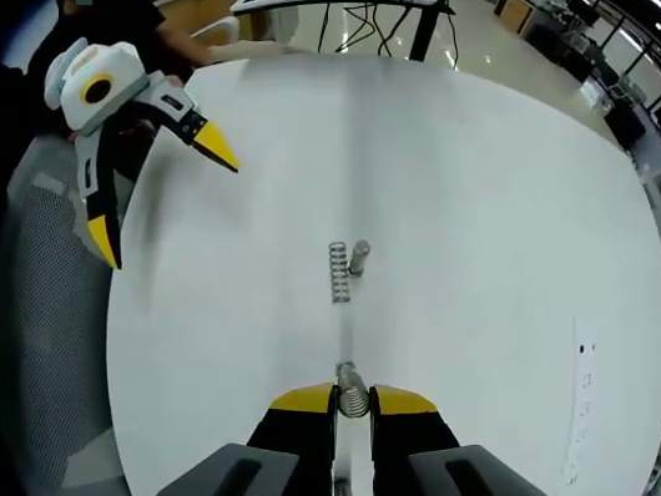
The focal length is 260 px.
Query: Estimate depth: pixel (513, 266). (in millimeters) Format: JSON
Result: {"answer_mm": 243}
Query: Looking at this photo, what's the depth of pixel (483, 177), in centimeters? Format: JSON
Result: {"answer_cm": 28.2}
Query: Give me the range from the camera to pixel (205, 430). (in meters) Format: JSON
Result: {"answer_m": 0.184}
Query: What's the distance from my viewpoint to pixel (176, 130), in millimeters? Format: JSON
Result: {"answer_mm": 177}
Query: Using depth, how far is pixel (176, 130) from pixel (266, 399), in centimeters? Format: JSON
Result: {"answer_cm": 24.2}
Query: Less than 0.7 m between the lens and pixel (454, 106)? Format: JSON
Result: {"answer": true}
